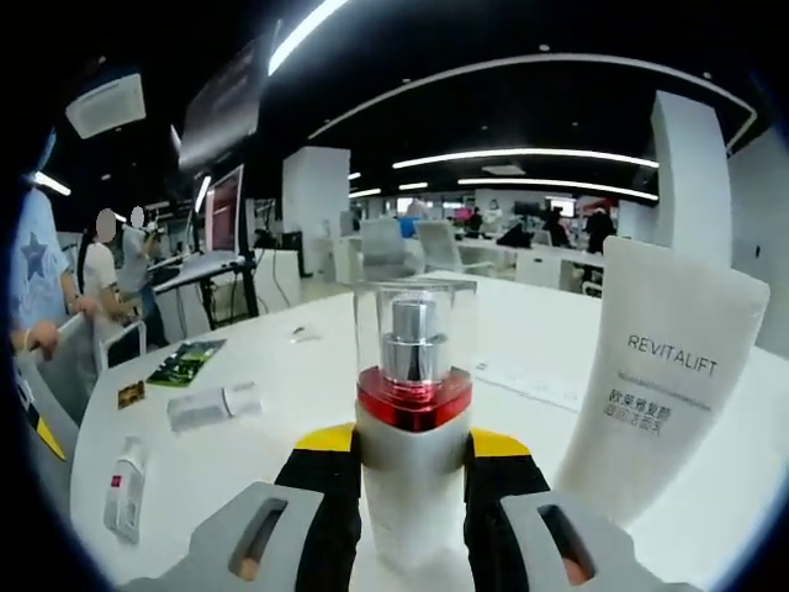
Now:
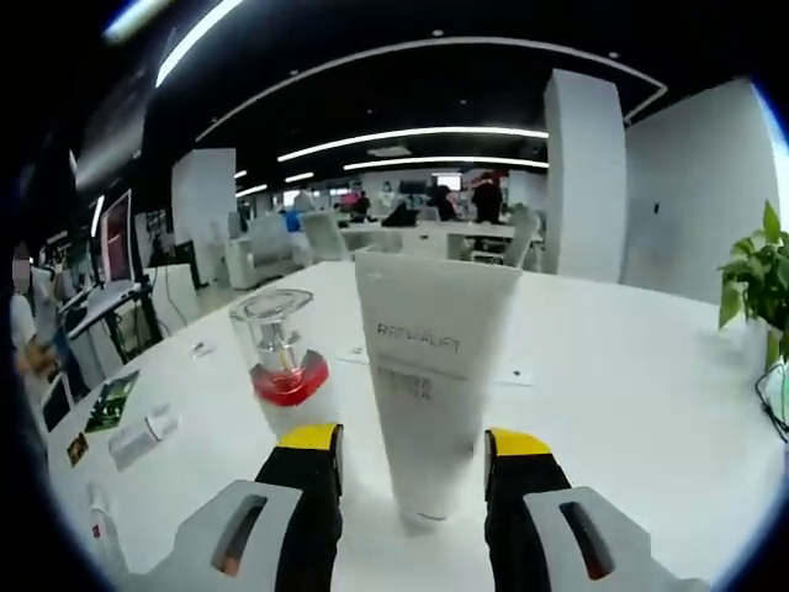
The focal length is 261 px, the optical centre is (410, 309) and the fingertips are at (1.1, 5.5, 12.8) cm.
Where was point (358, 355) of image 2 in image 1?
[481, 372]
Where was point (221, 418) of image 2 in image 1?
[313, 411]
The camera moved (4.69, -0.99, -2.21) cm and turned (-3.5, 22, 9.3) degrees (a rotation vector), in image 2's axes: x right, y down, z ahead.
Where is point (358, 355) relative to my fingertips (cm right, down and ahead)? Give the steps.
Same point in image 1: (481, 372)
Lens distortion: too large to triangulate
Estimated depth ~ 37.4 cm
Right of the camera ~ -7.7 cm
Down from the camera ~ 6.8 cm
Offset = (right, down, depth) - fingertips = (-7.7, 6.8, 37.4) - (1.1, 5.5, 12.8) = (-8.8, 1.3, 24.6) cm
Would the fingertips close on that exact spot? no
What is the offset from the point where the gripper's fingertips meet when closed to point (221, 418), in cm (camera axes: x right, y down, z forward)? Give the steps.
Same point in image 1: (313, 411)
Lens distortion: too large to triangulate
Estimated depth ~ 23.0 cm
Right of the camera ~ -22.6 cm
Down from the camera ~ 13.0 cm
Offset = (right, down, depth) - fingertips = (-22.6, 13.0, 23.0) - (1.1, 5.5, 12.8) = (-23.7, 7.5, 10.2) cm
Would the fingertips close on that exact spot? no
